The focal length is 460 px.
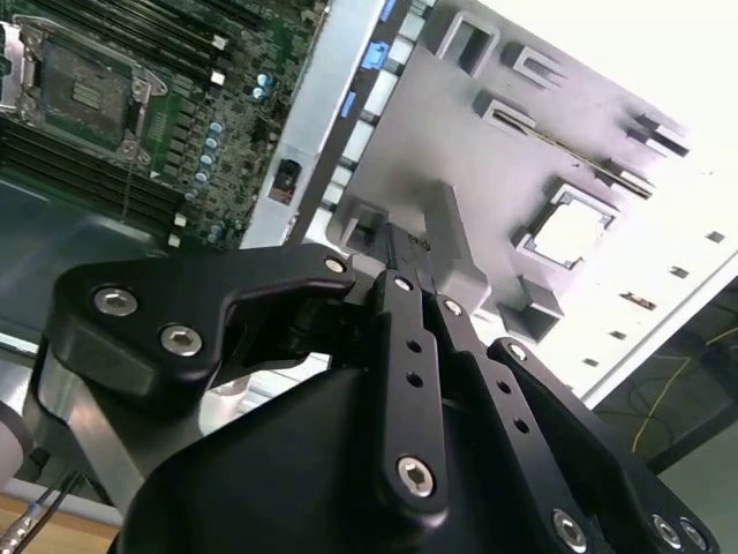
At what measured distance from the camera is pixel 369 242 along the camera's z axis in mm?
362

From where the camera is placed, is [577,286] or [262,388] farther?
[262,388]

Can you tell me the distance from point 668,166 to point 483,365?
336 millimetres

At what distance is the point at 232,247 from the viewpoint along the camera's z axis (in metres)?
0.385

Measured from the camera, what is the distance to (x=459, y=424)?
0.293 feet

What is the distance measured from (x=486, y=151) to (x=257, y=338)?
0.941 ft

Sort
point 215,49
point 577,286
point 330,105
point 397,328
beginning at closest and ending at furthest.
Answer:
point 397,328 → point 330,105 → point 215,49 → point 577,286

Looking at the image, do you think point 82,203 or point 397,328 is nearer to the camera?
point 397,328

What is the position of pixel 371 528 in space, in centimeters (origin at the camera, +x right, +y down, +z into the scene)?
(0.1, 3.4, 6.1)

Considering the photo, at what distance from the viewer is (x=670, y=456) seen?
172.1 centimetres

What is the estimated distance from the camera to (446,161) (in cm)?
35.1

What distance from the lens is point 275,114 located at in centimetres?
32.4

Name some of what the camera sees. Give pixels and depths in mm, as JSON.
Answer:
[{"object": "cpu", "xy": [572, 234], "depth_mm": 363}]

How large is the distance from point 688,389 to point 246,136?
176.5 cm

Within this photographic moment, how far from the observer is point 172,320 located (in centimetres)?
7.5

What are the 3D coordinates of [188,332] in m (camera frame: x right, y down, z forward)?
(-0.029, 0.010, 0.074)

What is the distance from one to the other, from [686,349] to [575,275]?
1.359 metres

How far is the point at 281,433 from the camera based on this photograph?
0.229 feet
